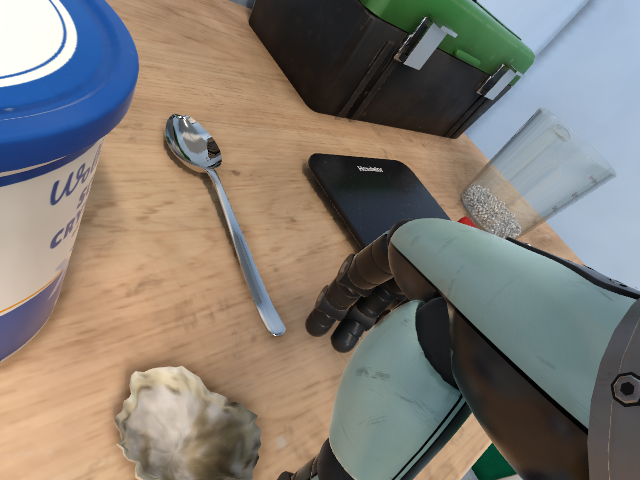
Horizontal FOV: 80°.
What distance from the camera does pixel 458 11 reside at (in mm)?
436

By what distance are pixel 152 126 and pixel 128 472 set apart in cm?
23.4

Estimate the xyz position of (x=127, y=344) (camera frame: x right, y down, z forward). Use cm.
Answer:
(-9.4, 5.1, 18.5)

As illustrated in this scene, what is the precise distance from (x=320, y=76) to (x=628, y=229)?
1012 millimetres

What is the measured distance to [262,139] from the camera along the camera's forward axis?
364 mm

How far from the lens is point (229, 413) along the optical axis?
0.17 meters

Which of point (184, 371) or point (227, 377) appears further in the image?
point (227, 377)

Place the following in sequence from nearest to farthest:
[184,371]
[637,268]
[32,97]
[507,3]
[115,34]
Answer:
[32,97] < [115,34] < [184,371] < [507,3] < [637,268]

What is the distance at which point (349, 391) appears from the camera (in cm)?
9.3

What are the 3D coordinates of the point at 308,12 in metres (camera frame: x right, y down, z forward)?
(-0.013, -0.262, 0.438)

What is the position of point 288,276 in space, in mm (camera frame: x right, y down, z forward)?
(-22, 26, 270)

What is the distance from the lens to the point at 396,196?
39.9cm

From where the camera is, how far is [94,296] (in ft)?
0.63

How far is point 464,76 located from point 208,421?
21.89 inches

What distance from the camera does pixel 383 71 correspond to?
0.45 m

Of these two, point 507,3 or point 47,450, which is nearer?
point 47,450

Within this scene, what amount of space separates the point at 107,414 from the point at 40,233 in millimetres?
94

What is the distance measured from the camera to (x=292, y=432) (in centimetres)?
20.1

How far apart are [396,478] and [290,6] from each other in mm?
503

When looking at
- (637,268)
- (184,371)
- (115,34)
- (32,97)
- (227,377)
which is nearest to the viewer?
(32,97)

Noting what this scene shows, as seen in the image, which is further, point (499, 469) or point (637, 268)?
point (499, 469)

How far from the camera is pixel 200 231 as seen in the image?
0.831ft

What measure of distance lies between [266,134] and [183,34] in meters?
0.16
